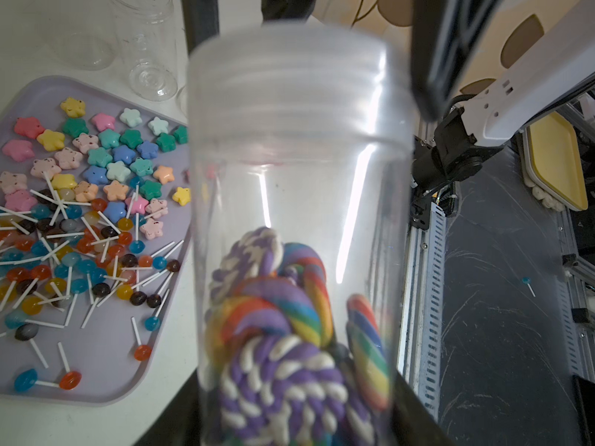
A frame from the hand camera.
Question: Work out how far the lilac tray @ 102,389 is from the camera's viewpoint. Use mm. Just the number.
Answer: 238

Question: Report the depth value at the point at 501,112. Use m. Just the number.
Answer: 0.313

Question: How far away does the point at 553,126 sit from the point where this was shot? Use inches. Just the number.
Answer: 28.9

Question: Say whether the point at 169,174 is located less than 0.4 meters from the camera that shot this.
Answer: Yes.

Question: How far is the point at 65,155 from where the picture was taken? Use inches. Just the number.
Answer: 10.8

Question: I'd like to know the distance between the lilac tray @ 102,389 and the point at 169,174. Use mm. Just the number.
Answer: 221

